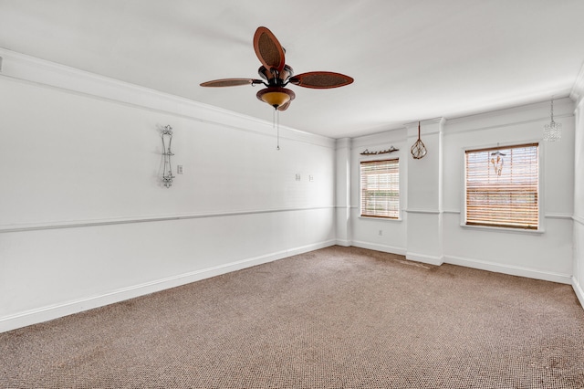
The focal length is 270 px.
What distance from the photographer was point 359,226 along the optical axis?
237 inches

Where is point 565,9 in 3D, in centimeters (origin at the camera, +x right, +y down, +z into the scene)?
(182, -123, 182)

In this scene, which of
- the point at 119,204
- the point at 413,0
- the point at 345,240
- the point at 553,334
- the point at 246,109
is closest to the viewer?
the point at 413,0

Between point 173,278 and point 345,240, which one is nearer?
point 173,278

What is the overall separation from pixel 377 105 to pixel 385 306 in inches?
103

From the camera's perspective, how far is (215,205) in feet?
13.3

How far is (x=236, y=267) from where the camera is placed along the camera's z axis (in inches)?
169

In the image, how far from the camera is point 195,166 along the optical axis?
12.5 feet

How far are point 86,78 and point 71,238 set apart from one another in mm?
1685

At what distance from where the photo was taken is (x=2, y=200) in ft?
8.12

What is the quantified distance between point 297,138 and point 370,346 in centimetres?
390

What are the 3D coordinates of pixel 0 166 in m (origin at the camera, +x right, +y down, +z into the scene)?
(-2.62, -0.25, 2.46)

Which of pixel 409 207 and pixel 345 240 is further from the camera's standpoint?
pixel 345 240

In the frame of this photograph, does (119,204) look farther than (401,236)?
No

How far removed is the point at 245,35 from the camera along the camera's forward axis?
6.97ft

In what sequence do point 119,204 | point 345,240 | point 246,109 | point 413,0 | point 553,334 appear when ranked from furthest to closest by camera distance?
point 345,240, point 246,109, point 119,204, point 553,334, point 413,0

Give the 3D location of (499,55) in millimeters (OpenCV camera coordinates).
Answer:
(1860, -1247, 2449)

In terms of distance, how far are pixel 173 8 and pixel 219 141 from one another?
231cm

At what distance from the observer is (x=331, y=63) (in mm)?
2564

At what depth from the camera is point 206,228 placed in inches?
155

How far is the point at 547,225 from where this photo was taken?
3.80m

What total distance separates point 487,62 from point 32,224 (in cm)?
459

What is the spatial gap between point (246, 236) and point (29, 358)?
275cm
